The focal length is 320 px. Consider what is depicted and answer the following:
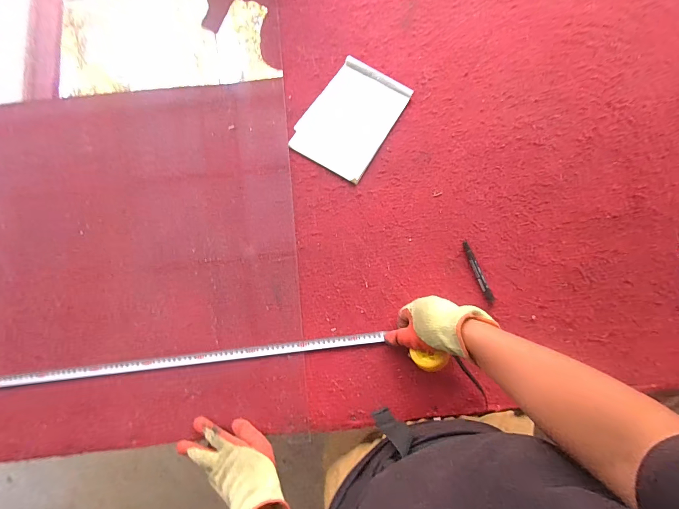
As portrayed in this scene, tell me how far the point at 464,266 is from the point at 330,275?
273 millimetres

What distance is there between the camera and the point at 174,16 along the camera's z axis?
3.673 feet

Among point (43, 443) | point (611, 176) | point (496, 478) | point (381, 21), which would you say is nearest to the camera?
point (496, 478)

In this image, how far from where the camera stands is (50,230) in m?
0.678

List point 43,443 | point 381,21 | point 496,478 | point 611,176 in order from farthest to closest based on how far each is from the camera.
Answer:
point 381,21, point 611,176, point 43,443, point 496,478

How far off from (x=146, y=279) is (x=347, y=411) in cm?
47.5

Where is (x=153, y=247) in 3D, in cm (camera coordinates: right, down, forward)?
(-38.4, -1.4, 67.2)

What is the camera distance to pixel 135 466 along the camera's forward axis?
4.489ft

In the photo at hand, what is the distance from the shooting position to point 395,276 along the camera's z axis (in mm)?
660

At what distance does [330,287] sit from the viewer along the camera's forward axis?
653 mm

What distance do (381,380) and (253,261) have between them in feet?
1.128

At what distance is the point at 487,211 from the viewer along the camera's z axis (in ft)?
2.279

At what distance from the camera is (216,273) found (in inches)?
26.01

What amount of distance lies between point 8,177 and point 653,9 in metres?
1.569

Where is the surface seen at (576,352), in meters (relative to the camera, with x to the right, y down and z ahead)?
(0.458, 0.189, 0.627)

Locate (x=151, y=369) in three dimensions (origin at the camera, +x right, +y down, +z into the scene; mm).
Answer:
(-358, 220, 618)

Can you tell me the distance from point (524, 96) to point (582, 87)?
0.150 meters

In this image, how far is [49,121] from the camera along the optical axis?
0.752 meters

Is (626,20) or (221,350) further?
(626,20)

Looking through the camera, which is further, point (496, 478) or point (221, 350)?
point (221, 350)

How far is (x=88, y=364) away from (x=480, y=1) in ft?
3.952

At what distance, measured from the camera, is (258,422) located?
605 millimetres

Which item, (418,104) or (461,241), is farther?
(418,104)
